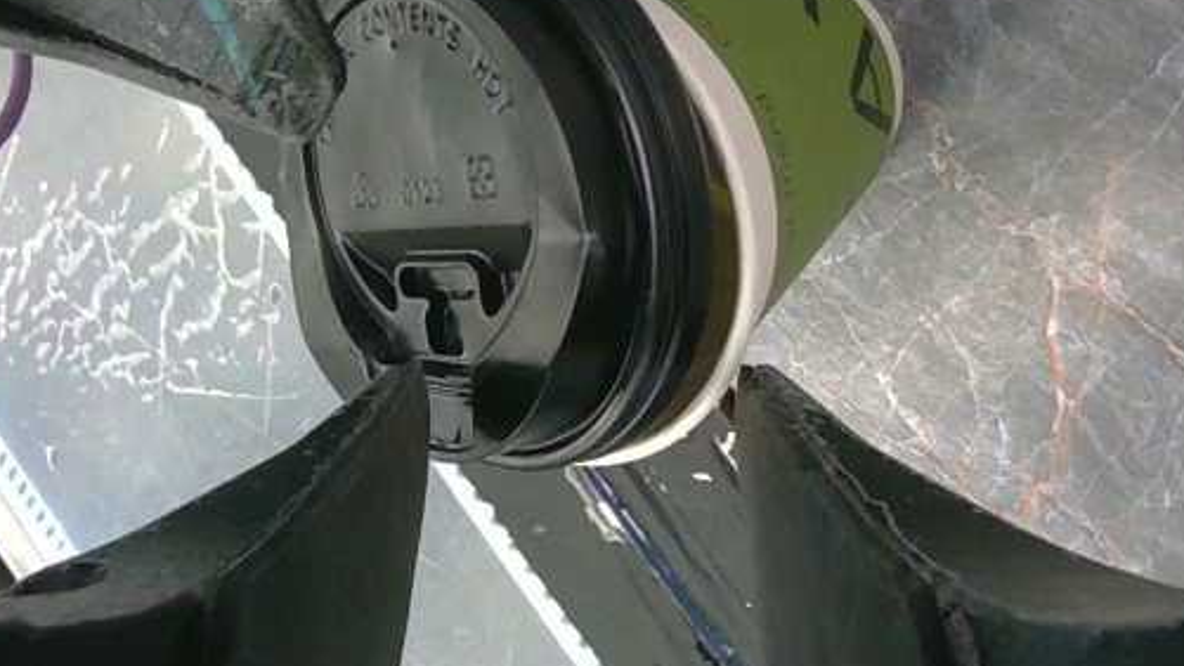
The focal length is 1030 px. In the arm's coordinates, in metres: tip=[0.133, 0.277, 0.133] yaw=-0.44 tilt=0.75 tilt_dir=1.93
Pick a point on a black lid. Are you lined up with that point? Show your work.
Black lid: pixel (495, 185)
Spot straight below the gripper: (579, 385)
Gap right in the picture ≈ -0.015 m
Gap up in the picture ≈ 0.027 m
Picture right, in the arm's axes = (cos(yaw), sin(yaw)) = (cos(-0.44), sin(-0.44)) = (0.905, -0.426)
Picture up, in the arm's axes = (-sin(yaw), cos(yaw)) = (0.426, 0.905)
Move = gap right * picture right + gap up * picture up = -0.015 * (0.905, -0.426) + 0.027 * (0.426, 0.905) = (-0.002, 0.031) m
New position = tip + move = (0.133, 0.277) + (-0.002, 0.031) = (0.131, 0.308) m
Length of the move = sqrt((-0.002)^2 + 0.031^2) = 0.031 m
Lined up (within 0.02 m)? 0.031 >= 0.02, so no
